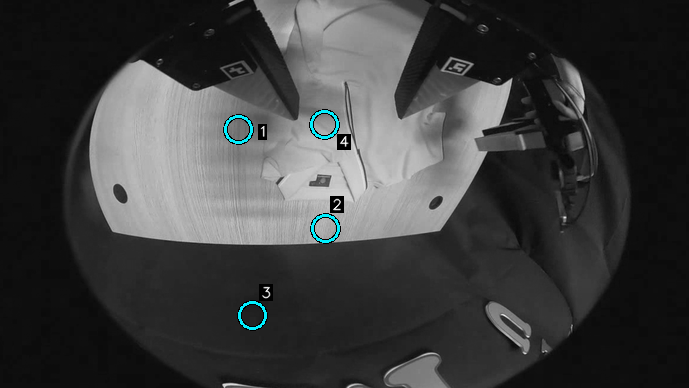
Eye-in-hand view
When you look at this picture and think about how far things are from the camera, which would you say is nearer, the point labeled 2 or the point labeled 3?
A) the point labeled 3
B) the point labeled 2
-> A)
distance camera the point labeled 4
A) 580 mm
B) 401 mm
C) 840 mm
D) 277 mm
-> D)
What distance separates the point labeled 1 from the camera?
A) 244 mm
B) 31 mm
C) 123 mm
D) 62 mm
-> A)
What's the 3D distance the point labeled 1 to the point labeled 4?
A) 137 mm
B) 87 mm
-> A)
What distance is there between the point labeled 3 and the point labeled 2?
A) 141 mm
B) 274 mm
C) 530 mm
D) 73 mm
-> B)
